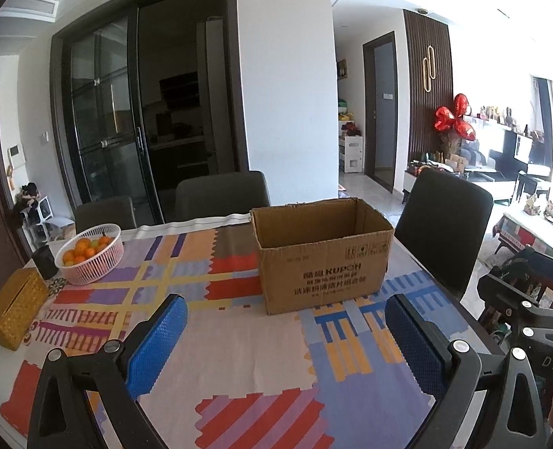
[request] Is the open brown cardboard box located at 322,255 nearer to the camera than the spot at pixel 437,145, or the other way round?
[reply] the open brown cardboard box located at 322,255
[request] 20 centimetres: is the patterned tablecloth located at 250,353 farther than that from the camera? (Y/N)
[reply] Y
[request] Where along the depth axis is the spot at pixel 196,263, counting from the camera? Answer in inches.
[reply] 23.1 inches
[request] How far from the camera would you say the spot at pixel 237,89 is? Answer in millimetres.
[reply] 1271 millimetres
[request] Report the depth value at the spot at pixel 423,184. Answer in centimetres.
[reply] 82.3 centimetres
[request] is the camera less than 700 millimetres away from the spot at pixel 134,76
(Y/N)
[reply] N
